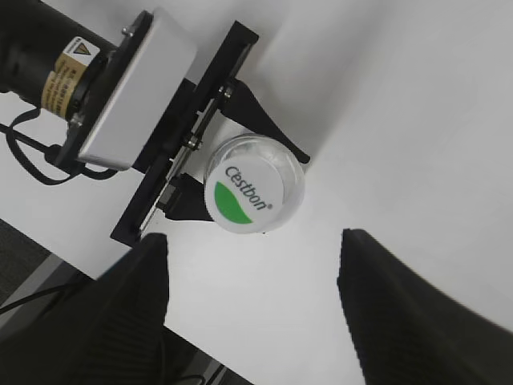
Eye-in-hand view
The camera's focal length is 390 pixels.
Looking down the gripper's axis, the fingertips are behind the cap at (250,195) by three centimetres.
